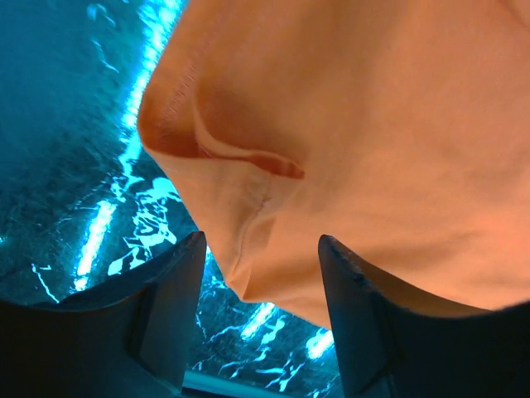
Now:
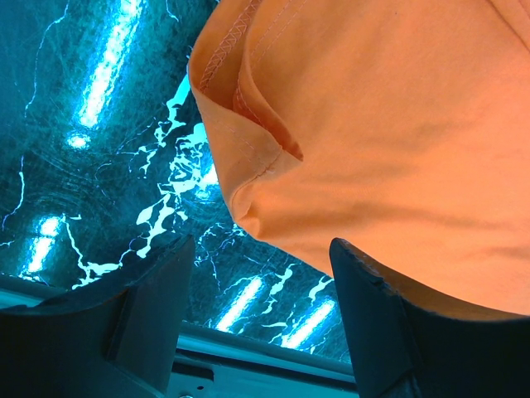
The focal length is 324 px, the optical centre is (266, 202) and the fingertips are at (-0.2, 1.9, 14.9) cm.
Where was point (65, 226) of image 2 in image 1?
[37, 276]
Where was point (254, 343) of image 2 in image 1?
[250, 386]
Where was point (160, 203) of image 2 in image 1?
[129, 256]
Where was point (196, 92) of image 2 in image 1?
[150, 151]
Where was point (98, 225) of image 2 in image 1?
[70, 275]
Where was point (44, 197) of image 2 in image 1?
[10, 249]
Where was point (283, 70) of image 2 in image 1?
[251, 121]
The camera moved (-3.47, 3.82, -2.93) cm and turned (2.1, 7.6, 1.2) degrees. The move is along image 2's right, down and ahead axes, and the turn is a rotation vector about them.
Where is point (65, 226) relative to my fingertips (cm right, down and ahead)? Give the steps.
Match in image 1: (37, 276)
Lens distortion: small
Corrected for the turn = (37, 276) rotated by (-2.1, -7.6, -1.2) degrees = (-35, 304)
Disparity in x = -35 - 65 = -100 px
Pixels from centre = -35 - 266 = -301 px
Depth = (focal length * move right - pixels from centre * move ahead) / disparity = (324 * (-3.47) - (-301) * (-2.93)) / (-100) = (-1124.28 - 881.93) / (-100) = -2006.21 / (-100) = 20.1 cm
Right of the camera = (x - centre x) * depth / focal length = (65 - 266) * 20.1 / 324 = -12.5 cm
Down from the camera = (y - centre y) * depth / focal length = (226 - 202) * 20.1 / 324 = 1.5 cm
From the fingertips = (right, down, depth) - fingertips = (-12.5, 1.5, 20.1) - (-0.2, 1.9, 14.9) = (-12.3, -0.4, 5.2) cm
Would closing now pinch that exact spot? no
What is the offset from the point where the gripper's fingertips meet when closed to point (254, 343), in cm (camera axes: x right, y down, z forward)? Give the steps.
Match in image 1: (250, 386)
Lens distortion: small
Corrected for the turn = (250, 386) rotated by (-2.1, -7.6, -1.2) degrees = (210, 406)
Disparity in y = 406 - 343 = 63 px
Pixels from centre = 406 - 202 = 204 px
Depth = (focal length * move down - pixels from centre * move ahead) / disparity = (324 * 3.82 - 204 * (-2.93)) / 63 = (1237.68 - (-597.72)) / 63 = 1835.4 / 63 = 29.1 cm
Right of the camera ~ -1.1 cm
Down from the camera ~ 12.9 cm
From the fingertips = (right, down, depth) - fingertips = (-1.1, 12.9, 29.1) - (-0.2, 1.9, 14.9) = (-0.9, 11.0, 14.2) cm
Would closing now pinch that exact spot? no
